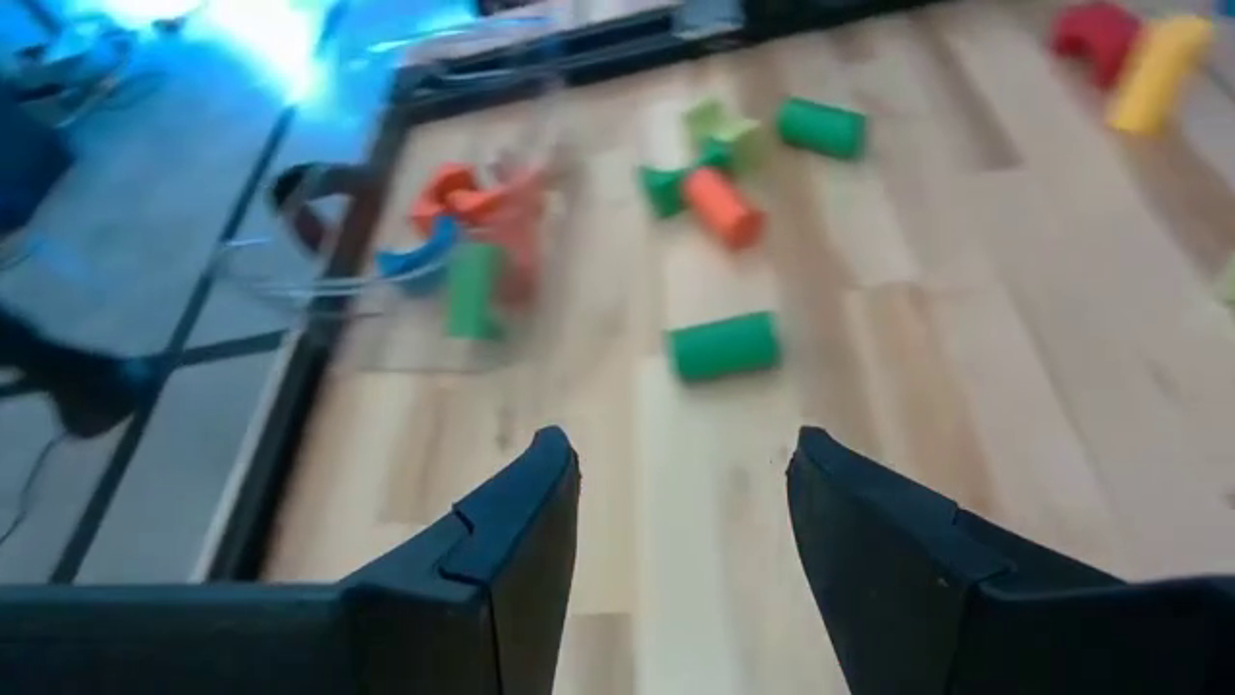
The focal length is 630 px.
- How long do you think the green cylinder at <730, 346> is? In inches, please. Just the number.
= 2.3
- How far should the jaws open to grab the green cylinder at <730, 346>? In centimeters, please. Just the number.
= 3.0
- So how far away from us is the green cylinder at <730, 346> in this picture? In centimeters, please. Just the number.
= 34.7
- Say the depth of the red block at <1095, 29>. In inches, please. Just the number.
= 16.3
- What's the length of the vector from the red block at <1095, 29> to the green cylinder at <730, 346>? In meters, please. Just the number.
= 0.341
